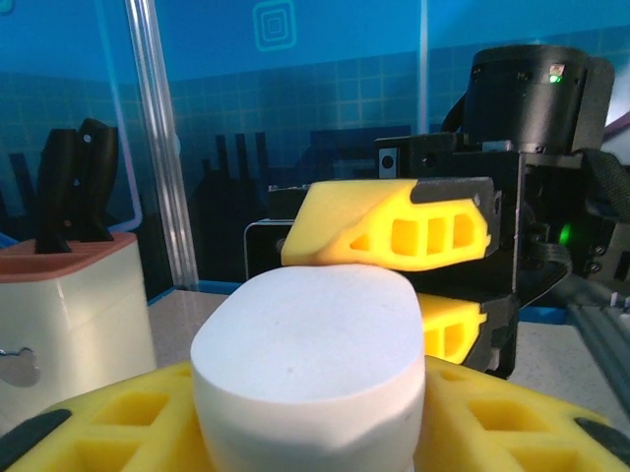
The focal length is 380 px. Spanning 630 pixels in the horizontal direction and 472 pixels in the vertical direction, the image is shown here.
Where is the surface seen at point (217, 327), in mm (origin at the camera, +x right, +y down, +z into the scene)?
(-17, 16, 67)

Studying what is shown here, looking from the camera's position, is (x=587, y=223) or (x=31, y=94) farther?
(x=31, y=94)

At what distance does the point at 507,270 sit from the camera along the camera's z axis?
0.446 feet

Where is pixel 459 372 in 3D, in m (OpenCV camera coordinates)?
(0.028, 0.027, 0.075)

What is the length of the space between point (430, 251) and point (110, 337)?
349mm

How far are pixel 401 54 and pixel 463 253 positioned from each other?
0.57 m

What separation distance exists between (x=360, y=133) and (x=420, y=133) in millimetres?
98

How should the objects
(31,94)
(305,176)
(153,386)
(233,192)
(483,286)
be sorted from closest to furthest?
(153,386) → (483,286) → (31,94) → (305,176) → (233,192)

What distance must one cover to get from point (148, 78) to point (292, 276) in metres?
0.77

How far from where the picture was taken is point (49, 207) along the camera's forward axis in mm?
353

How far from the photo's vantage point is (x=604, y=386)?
42.4 centimetres

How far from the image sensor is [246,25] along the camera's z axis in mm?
657

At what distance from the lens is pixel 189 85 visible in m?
0.72

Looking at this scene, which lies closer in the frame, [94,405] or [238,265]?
[94,405]

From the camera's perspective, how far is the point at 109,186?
380 mm

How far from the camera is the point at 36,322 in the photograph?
0.31 metres

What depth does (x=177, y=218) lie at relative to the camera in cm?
79.3

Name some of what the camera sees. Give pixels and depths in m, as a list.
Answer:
- white case (305,364): 0.057 m
